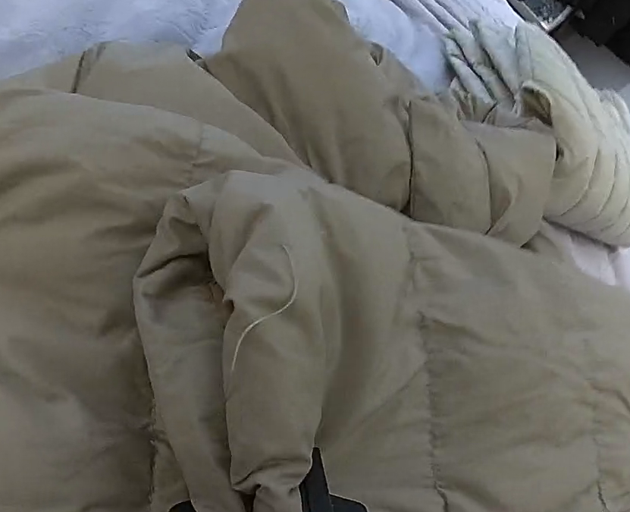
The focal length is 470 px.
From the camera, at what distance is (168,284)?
4.30 inches

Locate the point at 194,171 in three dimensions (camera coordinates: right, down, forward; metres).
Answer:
(-0.035, -0.026, 0.136)

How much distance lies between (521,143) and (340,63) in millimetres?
139

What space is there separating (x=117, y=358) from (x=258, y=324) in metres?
0.04

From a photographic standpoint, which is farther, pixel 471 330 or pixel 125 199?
pixel 471 330

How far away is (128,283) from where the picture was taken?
0.12 metres

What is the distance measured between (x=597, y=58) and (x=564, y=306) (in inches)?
75.95

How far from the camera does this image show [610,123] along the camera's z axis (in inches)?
16.14

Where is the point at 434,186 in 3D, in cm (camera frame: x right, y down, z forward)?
(5.8, -3.5, 22.2)

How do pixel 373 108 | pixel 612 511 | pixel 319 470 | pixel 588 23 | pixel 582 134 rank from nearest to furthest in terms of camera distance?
pixel 319 470 → pixel 612 511 → pixel 373 108 → pixel 582 134 → pixel 588 23

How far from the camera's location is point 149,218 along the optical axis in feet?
0.41

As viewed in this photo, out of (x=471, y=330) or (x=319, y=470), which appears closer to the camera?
(x=319, y=470)

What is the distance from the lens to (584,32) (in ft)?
4.60

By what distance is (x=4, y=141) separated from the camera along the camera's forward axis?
0.359 ft

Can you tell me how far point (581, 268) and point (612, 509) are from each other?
12.67 inches

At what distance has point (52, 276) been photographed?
0.369 feet

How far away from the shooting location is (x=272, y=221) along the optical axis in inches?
4.38

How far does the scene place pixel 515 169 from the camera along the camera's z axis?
10.02 inches

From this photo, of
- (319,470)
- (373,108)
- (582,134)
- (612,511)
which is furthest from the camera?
(582,134)

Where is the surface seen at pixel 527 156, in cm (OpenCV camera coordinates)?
(13.1, -6.5, 26.6)

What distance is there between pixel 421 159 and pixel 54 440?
0.19 metres

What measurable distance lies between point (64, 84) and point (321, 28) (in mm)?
110

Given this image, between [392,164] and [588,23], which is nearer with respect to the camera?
[392,164]
